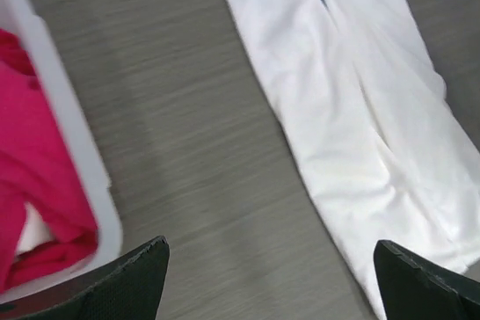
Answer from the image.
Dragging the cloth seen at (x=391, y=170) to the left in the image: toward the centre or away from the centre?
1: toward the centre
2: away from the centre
1: toward the centre
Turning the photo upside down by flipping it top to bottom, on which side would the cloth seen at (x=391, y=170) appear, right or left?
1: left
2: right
2: right
